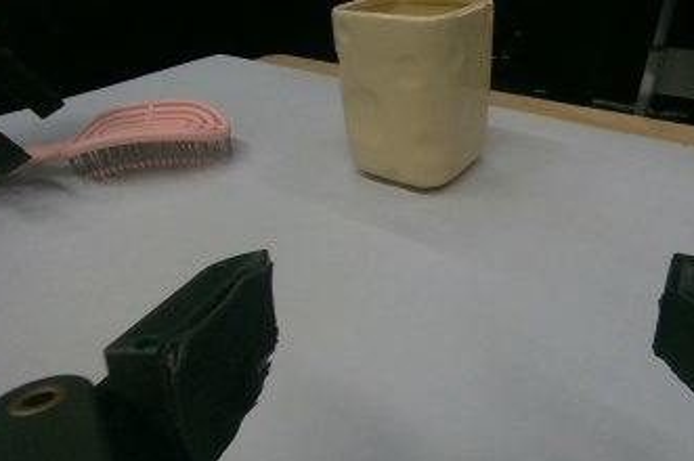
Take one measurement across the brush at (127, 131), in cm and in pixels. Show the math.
Real size ≈ 5.2 cm
Opposite edges: (125, 108), (133, 172)
Size in the image = √((133 - 125)² + (172 - 108)²) = 64 px
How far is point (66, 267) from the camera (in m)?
0.26
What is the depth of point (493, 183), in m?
0.32
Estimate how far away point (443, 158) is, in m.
0.30
